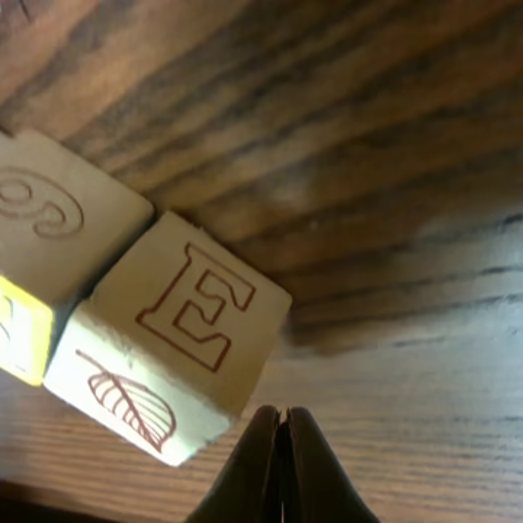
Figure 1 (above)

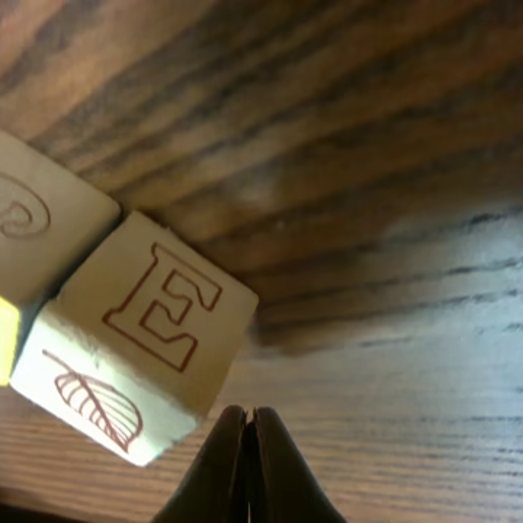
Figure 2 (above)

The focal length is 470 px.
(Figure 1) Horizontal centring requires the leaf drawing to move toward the right.
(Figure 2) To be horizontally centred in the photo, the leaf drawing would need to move right.
